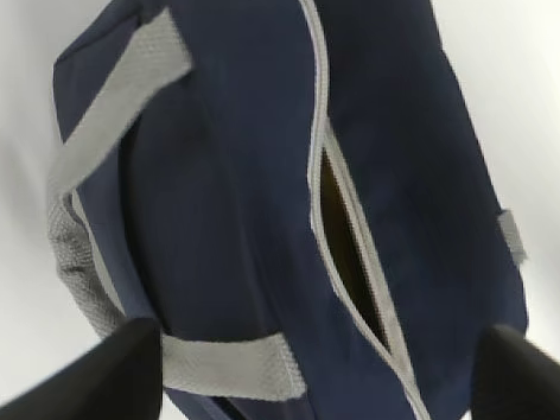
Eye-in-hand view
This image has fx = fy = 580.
Only counting the approach direction, the bag at (271, 184) is forward of the fingertip plane by 6.0 cm.
If you compare the zipper at (394, 355) and the grey strap handle at (255, 368), the one nearest the gripper jaws is the grey strap handle.
Viewed through the wrist-mounted camera, the bag at (271, 184) is displaced vertically from the gripper's boresight by 2.8 cm up.
